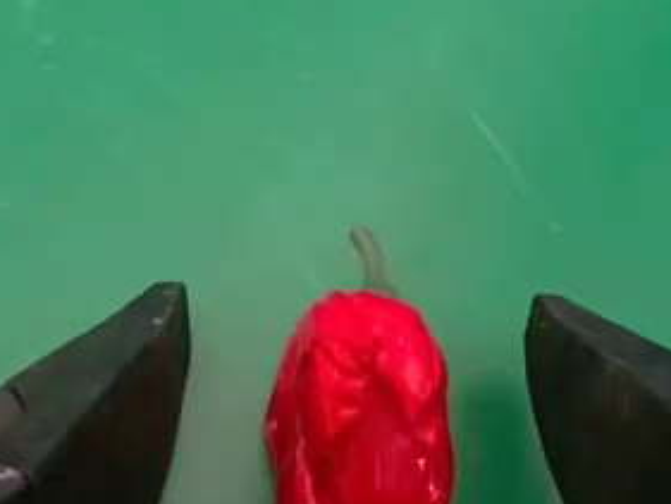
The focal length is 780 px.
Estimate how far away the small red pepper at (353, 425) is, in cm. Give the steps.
Real size ≈ 2.2 cm
Edges: (265, 430), (446, 420)
Apparent size = √((446 - 265)² + (430 - 420)²) = 181 px
Depth = focal length × real size / apparent size = 780 × 2.2 / 181 = 9.5 cm
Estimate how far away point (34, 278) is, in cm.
10.7
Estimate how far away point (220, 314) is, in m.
0.108
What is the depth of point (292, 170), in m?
0.125
